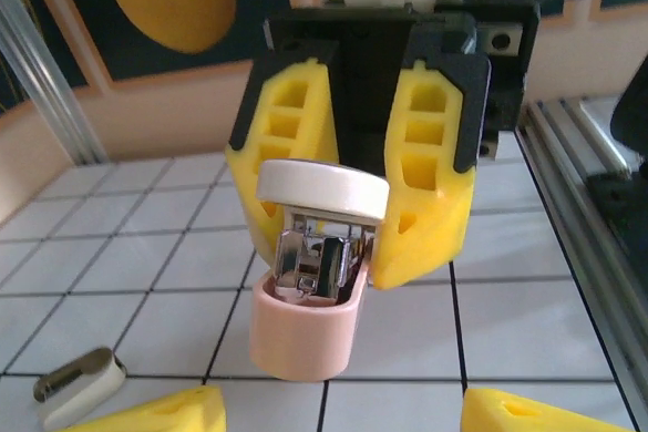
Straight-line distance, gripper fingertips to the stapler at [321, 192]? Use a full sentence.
The stapler at [321, 192] lies roughly 4.7 centimeters from the fingertips.
